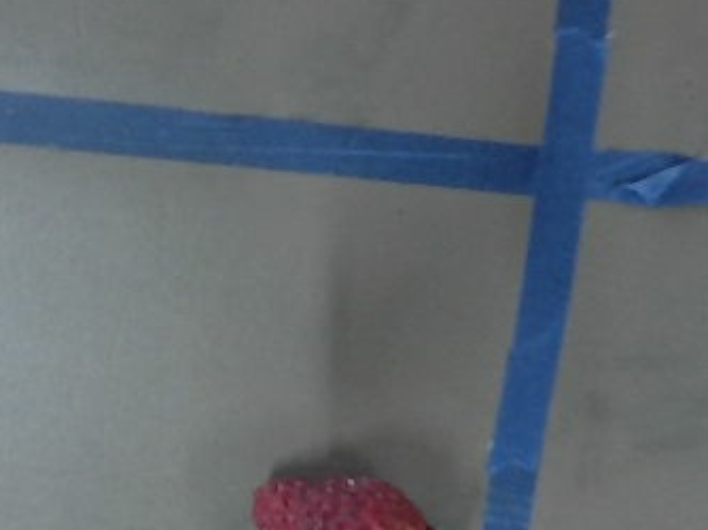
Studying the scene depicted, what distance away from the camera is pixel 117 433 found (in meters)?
0.201

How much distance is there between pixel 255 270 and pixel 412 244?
0.031 meters

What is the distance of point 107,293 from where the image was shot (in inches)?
7.64

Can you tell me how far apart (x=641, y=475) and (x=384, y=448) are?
54 mm

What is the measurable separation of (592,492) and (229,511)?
7.6cm

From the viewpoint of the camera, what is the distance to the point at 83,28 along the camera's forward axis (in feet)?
0.599

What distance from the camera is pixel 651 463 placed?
0.672ft

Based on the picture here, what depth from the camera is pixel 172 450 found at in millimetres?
202

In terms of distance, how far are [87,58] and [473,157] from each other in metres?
0.075

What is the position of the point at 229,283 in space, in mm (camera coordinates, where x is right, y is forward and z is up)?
(-25, 194, -4)

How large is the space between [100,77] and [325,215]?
5.0 cm

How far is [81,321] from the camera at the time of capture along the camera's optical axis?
195mm

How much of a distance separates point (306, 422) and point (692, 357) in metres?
0.079

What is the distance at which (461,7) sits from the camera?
0.601ft

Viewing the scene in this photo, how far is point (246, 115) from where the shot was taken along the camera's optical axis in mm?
187

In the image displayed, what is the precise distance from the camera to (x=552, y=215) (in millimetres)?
192

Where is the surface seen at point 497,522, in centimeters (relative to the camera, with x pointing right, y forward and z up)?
(3.0, 20.7, -5.4)

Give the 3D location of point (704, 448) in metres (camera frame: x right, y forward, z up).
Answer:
(0.073, 0.204, -0.038)
